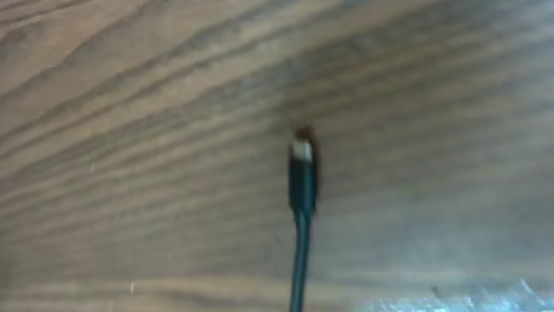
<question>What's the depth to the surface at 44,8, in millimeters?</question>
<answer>218</answer>
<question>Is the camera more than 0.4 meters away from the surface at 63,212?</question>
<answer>no</answer>
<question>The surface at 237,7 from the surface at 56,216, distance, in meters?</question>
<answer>0.133</answer>
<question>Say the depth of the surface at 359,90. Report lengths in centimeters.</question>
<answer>18.5</answer>
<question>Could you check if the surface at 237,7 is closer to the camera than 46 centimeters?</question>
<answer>yes</answer>
